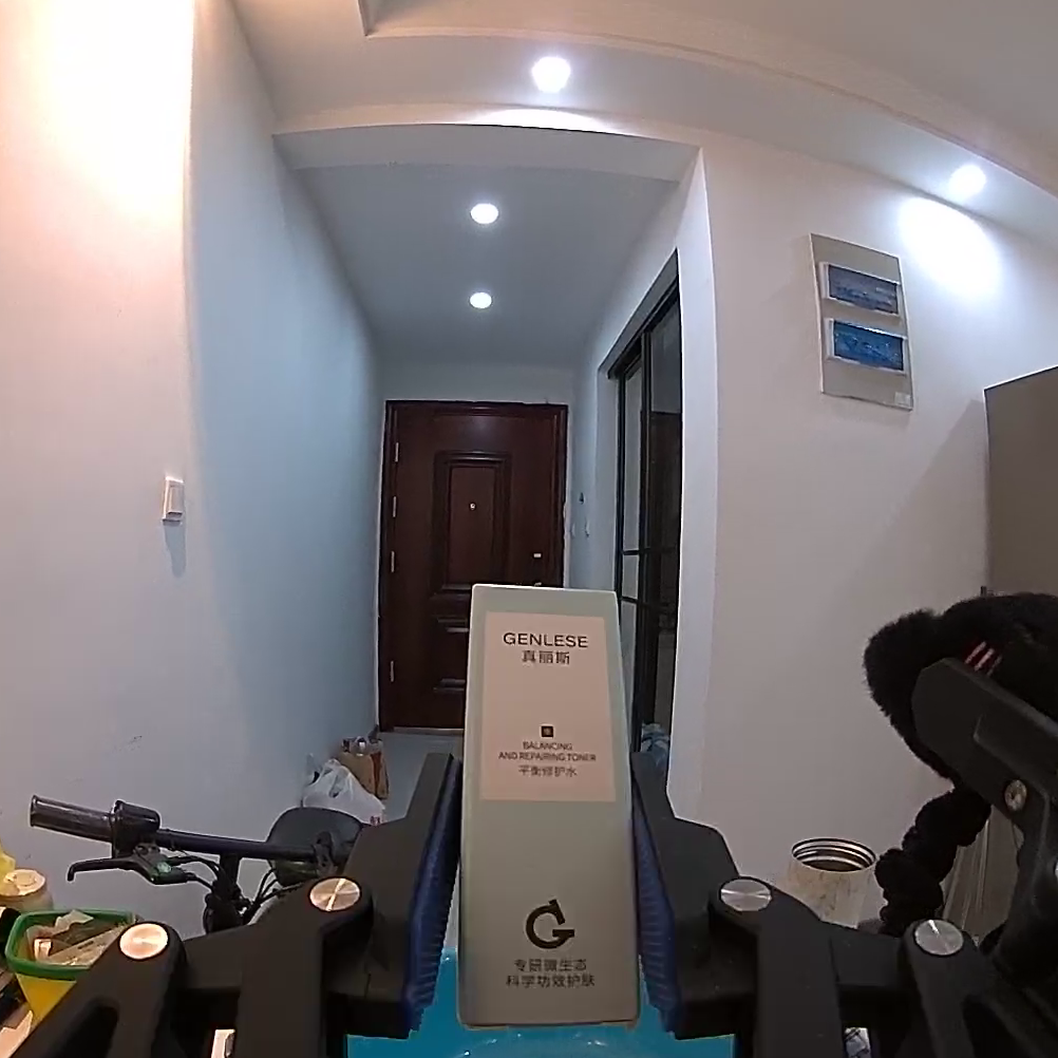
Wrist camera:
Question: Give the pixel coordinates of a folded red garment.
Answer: The camera can't see the folded red garment from here.

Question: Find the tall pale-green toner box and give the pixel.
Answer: column 546, row 810

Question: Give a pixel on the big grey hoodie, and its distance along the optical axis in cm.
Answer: I can't see the big grey hoodie here.

